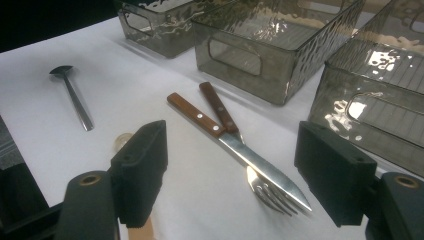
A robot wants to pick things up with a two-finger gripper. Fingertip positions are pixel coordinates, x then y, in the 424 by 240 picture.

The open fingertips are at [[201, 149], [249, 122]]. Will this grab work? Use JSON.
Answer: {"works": true}

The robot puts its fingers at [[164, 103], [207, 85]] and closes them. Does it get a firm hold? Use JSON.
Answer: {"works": false, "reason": "off_balance"}

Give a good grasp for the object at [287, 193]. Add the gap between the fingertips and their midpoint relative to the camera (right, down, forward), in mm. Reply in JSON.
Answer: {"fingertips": [[211, 150], [247, 127]], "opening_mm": 50, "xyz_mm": [20, 20, 237]}

